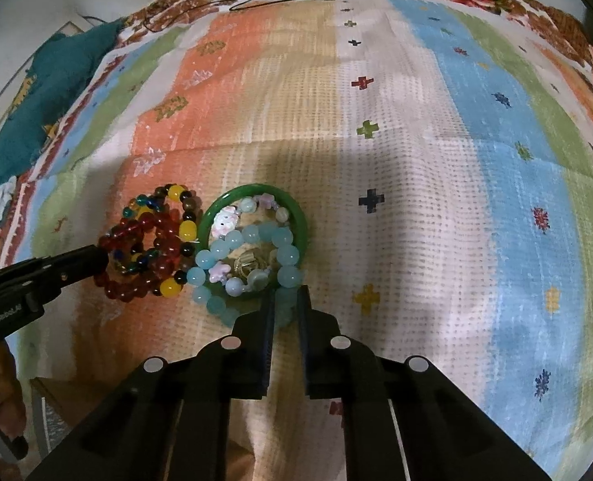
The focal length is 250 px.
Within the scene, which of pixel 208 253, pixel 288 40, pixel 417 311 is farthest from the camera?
pixel 288 40

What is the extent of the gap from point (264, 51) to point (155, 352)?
32.1cm

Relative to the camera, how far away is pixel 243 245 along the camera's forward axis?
149 millimetres

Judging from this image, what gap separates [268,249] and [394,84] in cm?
17.4

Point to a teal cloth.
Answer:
(46, 104)

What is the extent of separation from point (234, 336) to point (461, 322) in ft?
0.38

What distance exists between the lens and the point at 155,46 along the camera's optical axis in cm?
33.9

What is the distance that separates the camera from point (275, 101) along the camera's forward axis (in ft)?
0.63

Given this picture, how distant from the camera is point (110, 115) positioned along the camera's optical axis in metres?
0.26

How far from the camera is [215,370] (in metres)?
0.07

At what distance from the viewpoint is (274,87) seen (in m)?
0.20

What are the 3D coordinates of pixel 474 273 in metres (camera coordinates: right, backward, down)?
(0.103, -0.117, 0.019)

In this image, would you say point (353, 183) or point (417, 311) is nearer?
point (417, 311)

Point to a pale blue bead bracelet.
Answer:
(250, 255)

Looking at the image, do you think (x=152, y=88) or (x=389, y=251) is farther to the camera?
(x=152, y=88)

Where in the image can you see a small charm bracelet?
(226,218)

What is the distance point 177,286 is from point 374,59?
0.873 feet

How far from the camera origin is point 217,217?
0.16 metres

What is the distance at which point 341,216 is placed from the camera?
0.478ft

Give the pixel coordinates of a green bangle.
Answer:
[250,191]

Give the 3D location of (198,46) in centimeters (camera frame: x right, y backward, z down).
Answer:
(-14.7, -27.4, -29.5)
